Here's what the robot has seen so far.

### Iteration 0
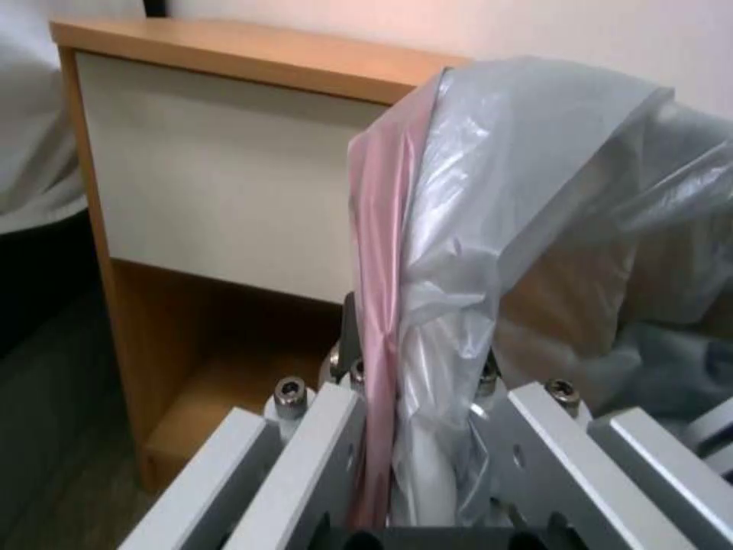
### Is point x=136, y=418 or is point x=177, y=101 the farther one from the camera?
point x=136, y=418

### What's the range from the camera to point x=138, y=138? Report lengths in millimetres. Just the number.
335

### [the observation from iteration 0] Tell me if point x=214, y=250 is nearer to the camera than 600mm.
Yes.

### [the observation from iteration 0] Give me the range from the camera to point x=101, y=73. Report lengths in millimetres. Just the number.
316


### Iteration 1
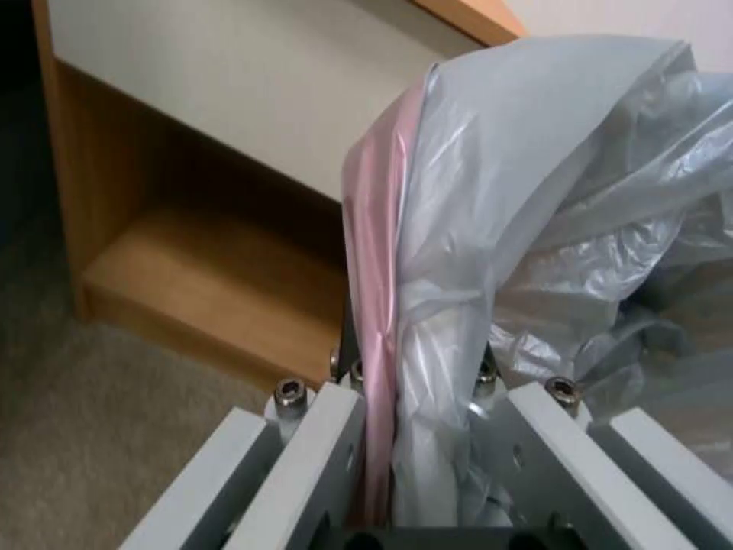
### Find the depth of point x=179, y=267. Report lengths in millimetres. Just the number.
533


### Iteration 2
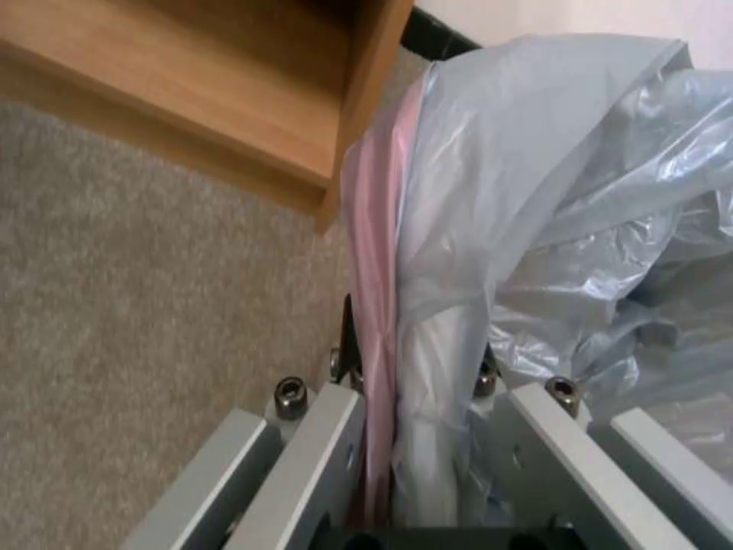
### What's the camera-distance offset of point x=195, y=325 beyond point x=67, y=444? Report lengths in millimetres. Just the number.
67

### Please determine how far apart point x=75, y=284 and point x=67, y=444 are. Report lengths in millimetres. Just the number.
104

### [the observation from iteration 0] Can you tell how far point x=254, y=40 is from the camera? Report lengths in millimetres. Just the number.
366

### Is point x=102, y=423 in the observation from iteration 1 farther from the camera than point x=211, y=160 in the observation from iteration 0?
Yes.

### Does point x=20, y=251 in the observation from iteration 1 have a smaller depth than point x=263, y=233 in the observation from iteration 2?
No.

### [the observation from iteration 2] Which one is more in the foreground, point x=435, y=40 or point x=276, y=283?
point x=276, y=283

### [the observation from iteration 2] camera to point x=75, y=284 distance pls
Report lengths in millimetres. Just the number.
327

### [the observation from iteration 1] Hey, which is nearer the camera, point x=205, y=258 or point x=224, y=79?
point x=224, y=79

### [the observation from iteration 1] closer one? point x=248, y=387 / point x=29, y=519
point x=29, y=519

